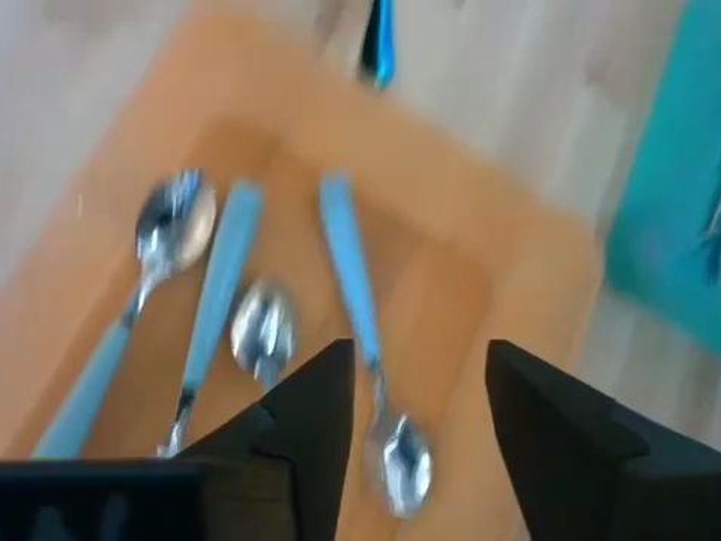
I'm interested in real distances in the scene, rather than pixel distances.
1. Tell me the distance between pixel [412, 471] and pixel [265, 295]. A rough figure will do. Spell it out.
four inches
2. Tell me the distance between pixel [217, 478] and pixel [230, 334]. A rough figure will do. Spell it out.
seven inches
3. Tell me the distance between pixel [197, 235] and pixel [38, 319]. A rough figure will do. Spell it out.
three inches
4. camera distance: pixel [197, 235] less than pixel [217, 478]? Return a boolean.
false
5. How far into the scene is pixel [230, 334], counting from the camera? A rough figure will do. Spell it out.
nine inches
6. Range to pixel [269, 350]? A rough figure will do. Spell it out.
nine inches
